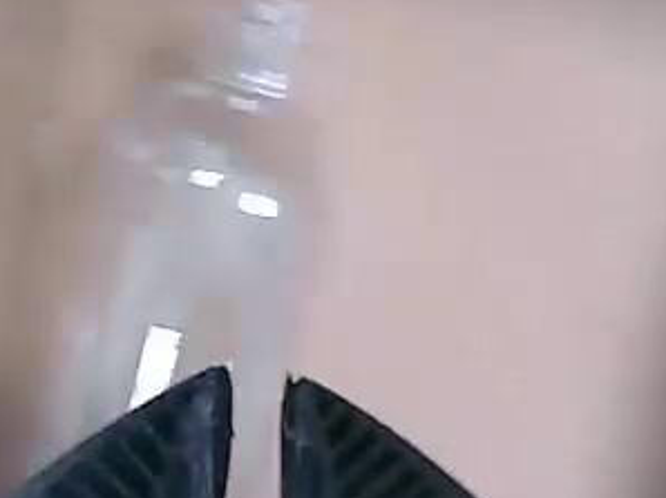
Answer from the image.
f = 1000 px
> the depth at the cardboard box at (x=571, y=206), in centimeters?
18.2 cm
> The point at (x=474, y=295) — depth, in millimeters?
184 mm
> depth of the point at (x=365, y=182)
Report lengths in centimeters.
18.4 cm
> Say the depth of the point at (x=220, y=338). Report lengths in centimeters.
18.8 cm
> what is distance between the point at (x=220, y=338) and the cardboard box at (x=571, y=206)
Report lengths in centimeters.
6.9 cm
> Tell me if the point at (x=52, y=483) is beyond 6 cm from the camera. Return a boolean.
True
